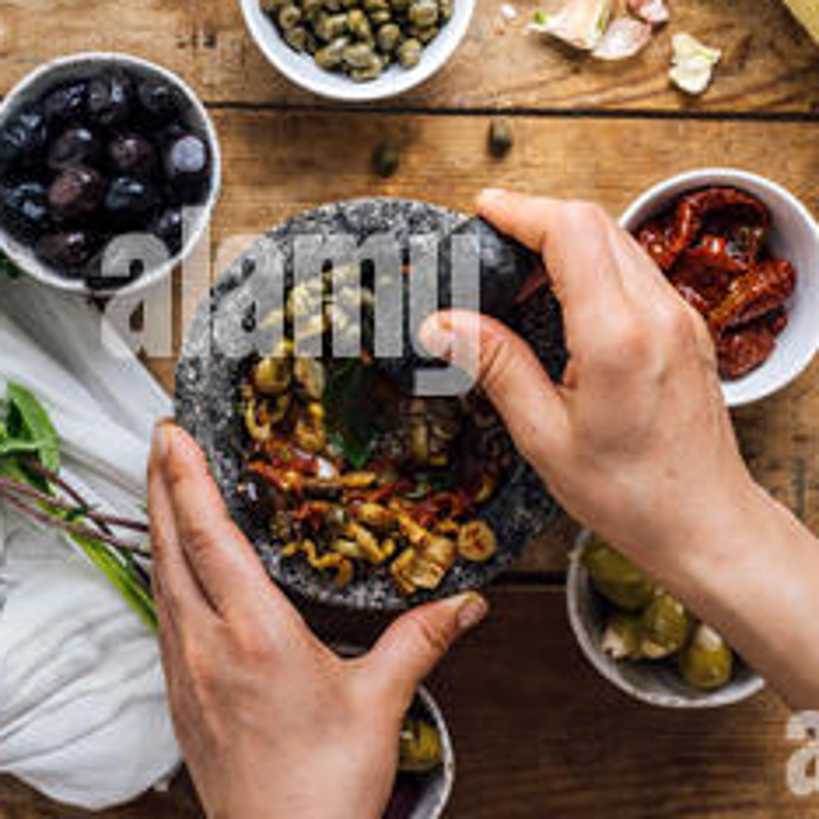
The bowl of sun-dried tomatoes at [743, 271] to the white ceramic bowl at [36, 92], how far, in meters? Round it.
They're about 0.30 metres apart.
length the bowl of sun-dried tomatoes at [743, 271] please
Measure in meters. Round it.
Around 0.10 metres long.
